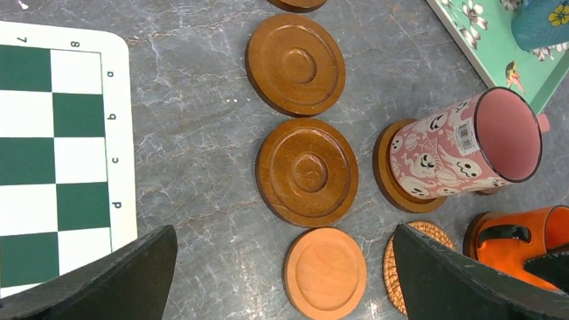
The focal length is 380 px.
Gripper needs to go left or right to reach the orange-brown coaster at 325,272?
right
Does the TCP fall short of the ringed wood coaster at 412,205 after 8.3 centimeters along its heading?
Yes.
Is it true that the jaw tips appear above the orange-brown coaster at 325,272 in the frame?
Yes.
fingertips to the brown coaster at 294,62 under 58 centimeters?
Yes.
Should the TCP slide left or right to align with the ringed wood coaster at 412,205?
right
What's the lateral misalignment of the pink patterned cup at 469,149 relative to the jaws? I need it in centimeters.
15.4 to the right
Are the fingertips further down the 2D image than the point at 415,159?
Yes.
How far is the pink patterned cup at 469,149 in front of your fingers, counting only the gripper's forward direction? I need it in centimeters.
14.4
